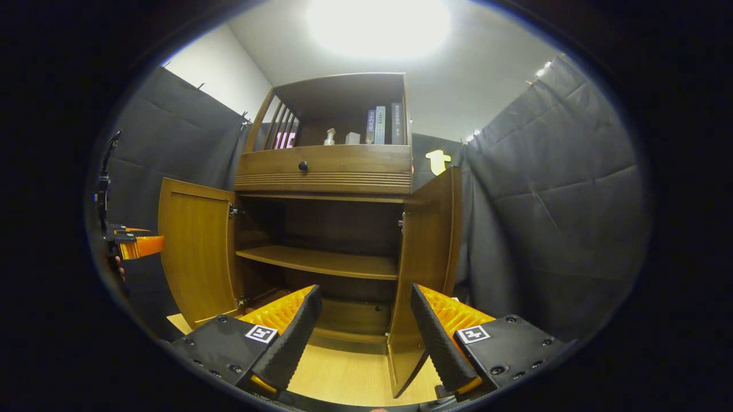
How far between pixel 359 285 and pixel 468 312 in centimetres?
83.2

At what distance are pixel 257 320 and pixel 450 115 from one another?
1.85 meters

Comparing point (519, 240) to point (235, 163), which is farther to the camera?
point (235, 163)

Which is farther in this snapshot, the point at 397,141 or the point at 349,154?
the point at 397,141

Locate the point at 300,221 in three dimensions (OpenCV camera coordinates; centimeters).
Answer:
(-33.0, 6.3, 86.2)

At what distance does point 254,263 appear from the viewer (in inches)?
24.31

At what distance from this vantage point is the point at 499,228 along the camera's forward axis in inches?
33.27

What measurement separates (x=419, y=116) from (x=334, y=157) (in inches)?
52.22

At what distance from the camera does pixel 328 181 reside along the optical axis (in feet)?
1.54

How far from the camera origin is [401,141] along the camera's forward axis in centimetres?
59.0

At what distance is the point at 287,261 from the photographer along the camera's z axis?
0.51 metres

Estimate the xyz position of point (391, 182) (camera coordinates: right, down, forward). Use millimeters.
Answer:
(60, -80, 452)

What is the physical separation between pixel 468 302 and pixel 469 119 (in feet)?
5.56

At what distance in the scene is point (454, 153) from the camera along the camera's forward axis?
1361 millimetres

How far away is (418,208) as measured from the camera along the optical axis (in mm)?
301

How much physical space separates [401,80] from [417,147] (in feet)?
2.89

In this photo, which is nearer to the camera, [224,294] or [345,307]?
[224,294]

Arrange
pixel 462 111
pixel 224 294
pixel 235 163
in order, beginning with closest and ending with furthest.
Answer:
pixel 224 294 → pixel 235 163 → pixel 462 111

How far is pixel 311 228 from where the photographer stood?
85.7 cm

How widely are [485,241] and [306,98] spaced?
1334 mm

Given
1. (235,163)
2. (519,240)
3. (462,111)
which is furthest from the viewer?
(462,111)

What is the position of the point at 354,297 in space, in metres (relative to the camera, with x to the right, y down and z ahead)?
(-0.067, 0.495, 0.830)

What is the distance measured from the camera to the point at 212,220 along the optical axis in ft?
1.36
